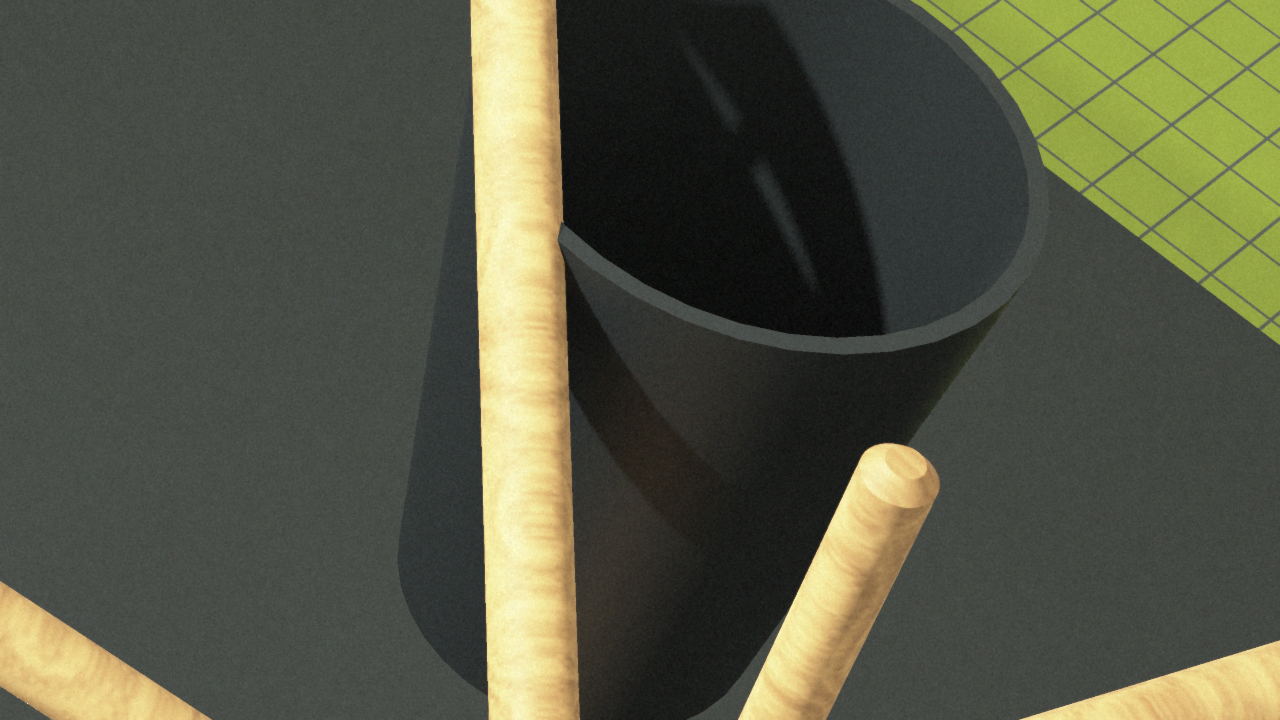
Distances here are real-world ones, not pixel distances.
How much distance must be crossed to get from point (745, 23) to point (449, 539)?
0.293 feet

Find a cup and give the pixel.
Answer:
(746, 222)

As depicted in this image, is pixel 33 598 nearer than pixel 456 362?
No

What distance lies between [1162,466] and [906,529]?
0.580 meters

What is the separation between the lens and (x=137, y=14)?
3.134ft

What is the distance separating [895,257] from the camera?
0.573 metres

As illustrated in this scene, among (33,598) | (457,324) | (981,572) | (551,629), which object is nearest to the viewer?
(551,629)

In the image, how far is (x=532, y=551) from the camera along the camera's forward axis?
490 millimetres

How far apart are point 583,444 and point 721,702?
1.085 feet

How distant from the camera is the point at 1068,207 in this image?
1002 millimetres

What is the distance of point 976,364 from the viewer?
3.120 ft

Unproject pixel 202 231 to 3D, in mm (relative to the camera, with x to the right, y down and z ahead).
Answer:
(-105, -31, 909)

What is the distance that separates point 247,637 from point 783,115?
29.1 cm

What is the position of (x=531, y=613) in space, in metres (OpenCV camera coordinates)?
(-0.014, 0.033, 0.488)

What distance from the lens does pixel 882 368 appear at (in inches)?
20.17

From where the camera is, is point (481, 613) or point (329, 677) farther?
point (329, 677)

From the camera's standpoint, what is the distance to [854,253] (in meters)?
0.580

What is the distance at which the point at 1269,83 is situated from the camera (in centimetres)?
240.8
